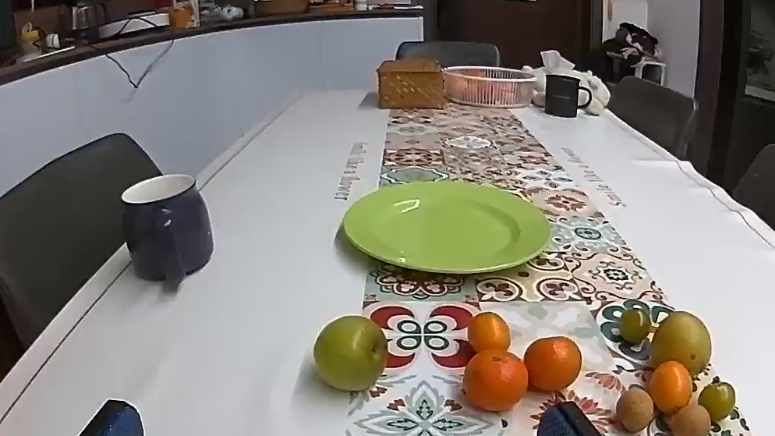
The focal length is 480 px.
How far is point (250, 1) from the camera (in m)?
2.201
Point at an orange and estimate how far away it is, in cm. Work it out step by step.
Location: (494, 377)
Edge pixels: (480, 409), (509, 352)
Apparent size = sqrt((509 - 480)^2 + (409 - 352)^2) = 64 px
True size ≈ 4.0 cm
Distance from the camera = focal length * true size / apparent size = 480 * 4.0 / 64 = 30.0 cm
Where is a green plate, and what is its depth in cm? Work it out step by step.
Location: (443, 226)
Edge pixels: (343, 226), (549, 226)
Apparent size = 549 - 343 = 206 px
True size ≈ 21.9 cm
Distance from the camera = focal length * true size / apparent size = 480 * 21.9 / 206 = 51.0 cm
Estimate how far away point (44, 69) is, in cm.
92.4
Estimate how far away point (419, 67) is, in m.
1.115
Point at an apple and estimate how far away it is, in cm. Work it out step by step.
Location: (352, 349)
Edge pixels: (350, 315), (350, 390)
Apparent size = 390 - 315 = 75 px
True size ≈ 4.8 cm
Distance from the camera = focal length * true size / apparent size = 480 * 4.8 / 75 = 30.7 cm
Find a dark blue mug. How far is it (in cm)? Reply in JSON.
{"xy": [170, 243], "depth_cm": 41.9}
